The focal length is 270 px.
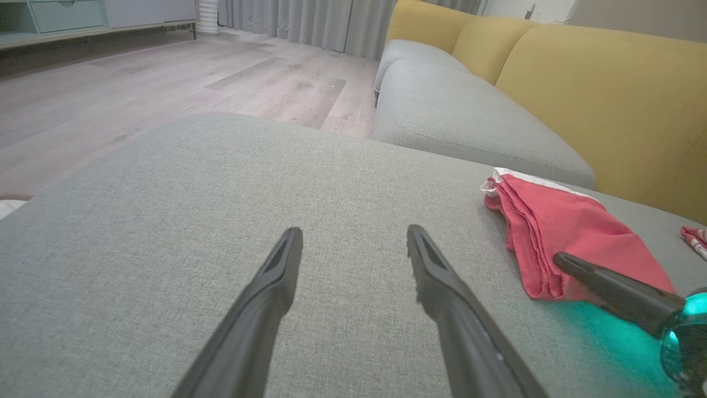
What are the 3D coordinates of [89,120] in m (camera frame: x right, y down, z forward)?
(-1.094, -0.377, 1.066)

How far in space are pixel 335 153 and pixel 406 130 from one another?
0.347m

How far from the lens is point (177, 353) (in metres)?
0.161

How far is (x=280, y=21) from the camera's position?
10.840ft

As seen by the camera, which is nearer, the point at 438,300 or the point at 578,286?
the point at 438,300

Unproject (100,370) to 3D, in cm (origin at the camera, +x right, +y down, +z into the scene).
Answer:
(-14.6, 9.2, 14.7)

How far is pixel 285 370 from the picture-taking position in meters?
0.164

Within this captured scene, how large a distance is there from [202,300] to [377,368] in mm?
127

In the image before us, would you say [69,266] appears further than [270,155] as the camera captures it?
No

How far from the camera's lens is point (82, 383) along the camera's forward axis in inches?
5.57

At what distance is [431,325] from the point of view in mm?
198

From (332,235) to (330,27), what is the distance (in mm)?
3835

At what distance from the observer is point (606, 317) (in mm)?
211

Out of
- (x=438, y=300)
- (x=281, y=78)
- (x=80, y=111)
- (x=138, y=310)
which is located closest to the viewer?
(x=438, y=300)

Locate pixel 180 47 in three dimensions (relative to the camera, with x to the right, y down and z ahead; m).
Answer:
(-1.453, -1.379, 2.201)

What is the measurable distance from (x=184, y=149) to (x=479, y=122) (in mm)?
679

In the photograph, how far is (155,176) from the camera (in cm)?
28.0

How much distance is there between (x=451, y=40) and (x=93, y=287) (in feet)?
9.918

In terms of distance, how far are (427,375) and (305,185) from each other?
0.699 ft

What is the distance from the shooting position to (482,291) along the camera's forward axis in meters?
0.228

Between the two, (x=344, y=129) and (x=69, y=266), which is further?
(x=344, y=129)

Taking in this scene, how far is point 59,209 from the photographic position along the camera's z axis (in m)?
0.229

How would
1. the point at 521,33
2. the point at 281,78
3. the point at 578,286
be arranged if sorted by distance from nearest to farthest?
1. the point at 578,286
2. the point at 521,33
3. the point at 281,78
